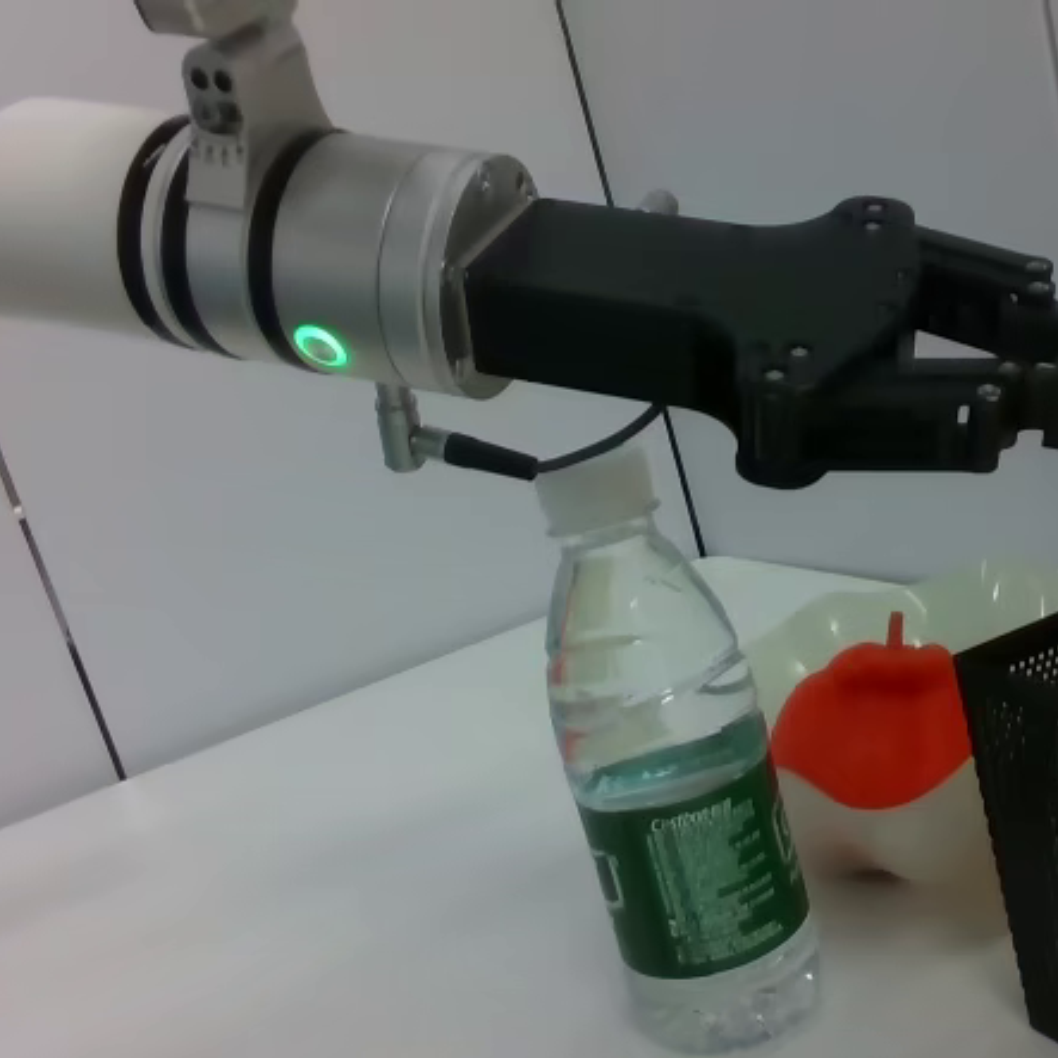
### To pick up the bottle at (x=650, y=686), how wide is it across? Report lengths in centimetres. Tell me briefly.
A grasp on the bottle at (x=650, y=686) requires a jaw opening of about 5.9 centimeters.

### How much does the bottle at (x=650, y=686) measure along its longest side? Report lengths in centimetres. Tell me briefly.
Measured end to end, the bottle at (x=650, y=686) is approximately 17.5 centimeters.

